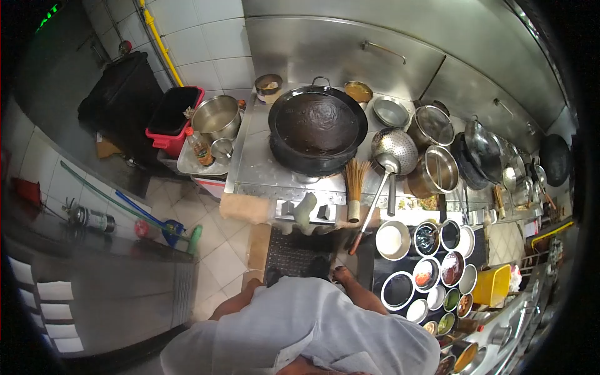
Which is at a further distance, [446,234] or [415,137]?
[415,137]

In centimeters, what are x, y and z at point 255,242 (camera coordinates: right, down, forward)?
(-29.2, 52.2, 147.7)

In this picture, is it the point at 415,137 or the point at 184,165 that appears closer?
the point at 415,137

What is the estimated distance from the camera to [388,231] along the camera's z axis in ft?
2.344

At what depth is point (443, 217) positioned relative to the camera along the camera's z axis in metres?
0.750

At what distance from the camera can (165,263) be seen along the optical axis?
0.948 meters

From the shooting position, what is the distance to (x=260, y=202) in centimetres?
80.3

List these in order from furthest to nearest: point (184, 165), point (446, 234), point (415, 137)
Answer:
point (184, 165)
point (415, 137)
point (446, 234)

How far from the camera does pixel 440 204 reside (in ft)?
2.603

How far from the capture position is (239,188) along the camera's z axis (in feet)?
2.869

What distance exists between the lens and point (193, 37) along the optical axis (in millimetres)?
846

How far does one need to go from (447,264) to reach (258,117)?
1233mm

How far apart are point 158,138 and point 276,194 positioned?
2.579 ft

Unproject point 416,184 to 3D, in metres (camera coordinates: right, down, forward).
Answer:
(0.605, 0.031, 0.790)

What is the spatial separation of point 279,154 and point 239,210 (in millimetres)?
313

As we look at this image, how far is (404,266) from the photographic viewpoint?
25.02 inches

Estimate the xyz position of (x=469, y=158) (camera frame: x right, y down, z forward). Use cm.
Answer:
(112.9, -12.7, 81.6)

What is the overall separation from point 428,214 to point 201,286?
1617 millimetres

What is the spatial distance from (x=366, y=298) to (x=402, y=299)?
0.841 ft

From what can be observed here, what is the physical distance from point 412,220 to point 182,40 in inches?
66.31

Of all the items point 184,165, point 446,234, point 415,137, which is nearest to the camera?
point 446,234

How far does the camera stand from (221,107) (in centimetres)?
98.8
